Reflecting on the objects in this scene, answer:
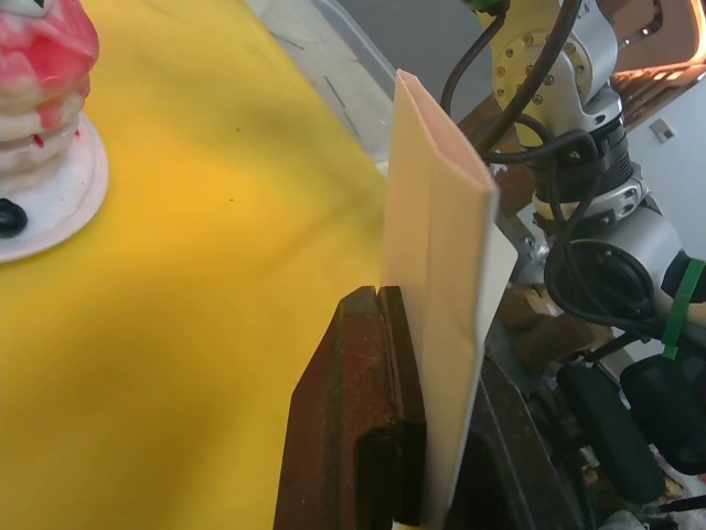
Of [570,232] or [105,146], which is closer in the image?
[105,146]

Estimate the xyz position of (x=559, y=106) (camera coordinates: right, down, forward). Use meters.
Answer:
(0.111, -0.089, 0.235)

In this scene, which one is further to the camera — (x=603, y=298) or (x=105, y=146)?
(x=603, y=298)

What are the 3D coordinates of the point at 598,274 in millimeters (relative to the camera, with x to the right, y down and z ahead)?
(160, 2, 287)

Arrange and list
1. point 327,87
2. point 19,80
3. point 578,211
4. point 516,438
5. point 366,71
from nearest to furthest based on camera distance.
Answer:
point 516,438 < point 19,80 < point 578,211 < point 327,87 < point 366,71

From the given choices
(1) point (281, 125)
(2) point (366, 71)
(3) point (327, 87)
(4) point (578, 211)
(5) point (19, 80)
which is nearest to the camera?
(5) point (19, 80)

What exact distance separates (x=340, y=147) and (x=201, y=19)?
153 millimetres

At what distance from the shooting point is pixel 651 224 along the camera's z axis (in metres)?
0.278

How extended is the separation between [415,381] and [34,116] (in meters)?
0.147

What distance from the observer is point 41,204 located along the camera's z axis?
6.24 inches

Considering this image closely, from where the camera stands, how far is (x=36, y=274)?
0.525 feet

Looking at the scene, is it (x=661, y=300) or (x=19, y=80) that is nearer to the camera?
(x=19, y=80)

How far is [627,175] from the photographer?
0.878ft

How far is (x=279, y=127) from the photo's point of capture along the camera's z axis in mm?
339

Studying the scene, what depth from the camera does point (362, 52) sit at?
25.00 inches

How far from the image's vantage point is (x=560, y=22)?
0.629 ft

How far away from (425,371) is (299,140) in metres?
0.317

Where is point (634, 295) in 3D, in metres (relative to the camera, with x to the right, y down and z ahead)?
(0.179, 0.015, 0.279)

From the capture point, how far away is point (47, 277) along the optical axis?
0.532ft

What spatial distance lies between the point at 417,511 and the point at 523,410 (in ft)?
0.070

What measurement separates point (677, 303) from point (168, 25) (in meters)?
0.395

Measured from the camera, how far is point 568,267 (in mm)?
288

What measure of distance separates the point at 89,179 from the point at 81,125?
0.032 metres
